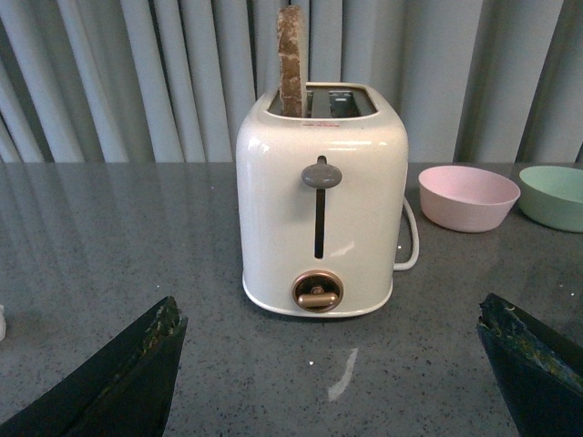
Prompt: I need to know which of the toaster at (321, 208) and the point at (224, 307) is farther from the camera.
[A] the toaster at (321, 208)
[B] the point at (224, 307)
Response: [B] the point at (224, 307)

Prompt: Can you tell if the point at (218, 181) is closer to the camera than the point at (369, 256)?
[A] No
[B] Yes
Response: [A] No

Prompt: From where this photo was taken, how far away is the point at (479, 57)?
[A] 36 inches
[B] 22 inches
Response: [B] 22 inches

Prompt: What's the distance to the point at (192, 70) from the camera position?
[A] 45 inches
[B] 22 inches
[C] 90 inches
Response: [B] 22 inches

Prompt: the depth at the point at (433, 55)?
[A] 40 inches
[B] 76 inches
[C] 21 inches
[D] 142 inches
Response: [C] 21 inches

